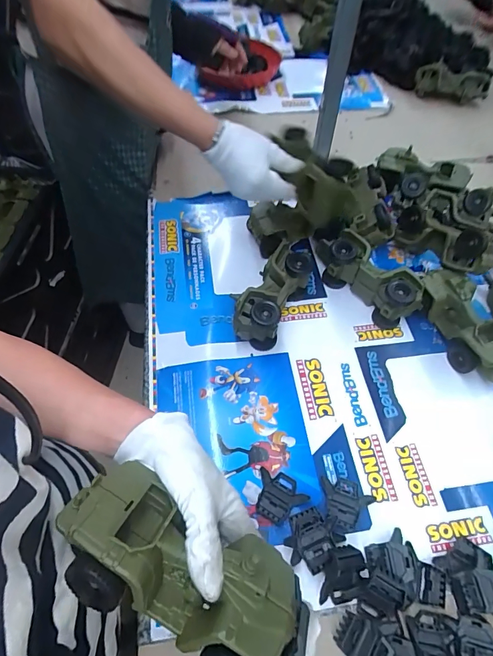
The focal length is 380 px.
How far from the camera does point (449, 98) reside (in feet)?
3.385

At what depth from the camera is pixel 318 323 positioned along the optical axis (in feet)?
2.074

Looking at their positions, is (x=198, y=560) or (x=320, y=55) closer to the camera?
(x=198, y=560)

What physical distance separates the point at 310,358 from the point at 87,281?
2.436 feet

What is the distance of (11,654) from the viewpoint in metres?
0.218

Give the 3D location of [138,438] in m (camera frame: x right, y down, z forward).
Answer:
(-0.091, 0.093, 0.320)

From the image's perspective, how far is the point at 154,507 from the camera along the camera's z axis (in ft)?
1.030

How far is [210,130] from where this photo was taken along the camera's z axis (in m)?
0.504

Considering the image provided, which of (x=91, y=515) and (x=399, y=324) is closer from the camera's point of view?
(x=91, y=515)

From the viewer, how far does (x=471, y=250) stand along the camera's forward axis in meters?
0.595

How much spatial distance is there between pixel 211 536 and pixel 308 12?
163.0 cm

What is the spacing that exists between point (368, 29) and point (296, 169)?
2.760ft

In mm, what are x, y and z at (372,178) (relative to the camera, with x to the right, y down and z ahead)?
(241, -284, 723)

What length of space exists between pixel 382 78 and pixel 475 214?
69.5 cm

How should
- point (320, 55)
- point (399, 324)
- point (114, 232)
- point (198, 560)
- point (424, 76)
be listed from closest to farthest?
point (198, 560), point (399, 324), point (114, 232), point (424, 76), point (320, 55)

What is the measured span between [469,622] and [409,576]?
0.235 ft

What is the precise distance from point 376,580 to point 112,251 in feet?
2.855

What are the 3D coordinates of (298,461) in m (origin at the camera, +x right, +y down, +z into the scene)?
(0.070, 0.180, 0.508)

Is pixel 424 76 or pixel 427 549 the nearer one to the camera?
pixel 427 549

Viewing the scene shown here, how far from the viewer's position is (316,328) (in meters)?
0.627

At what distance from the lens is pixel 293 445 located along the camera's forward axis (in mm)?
520

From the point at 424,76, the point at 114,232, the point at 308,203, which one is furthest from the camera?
the point at 424,76

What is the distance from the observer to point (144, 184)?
809mm
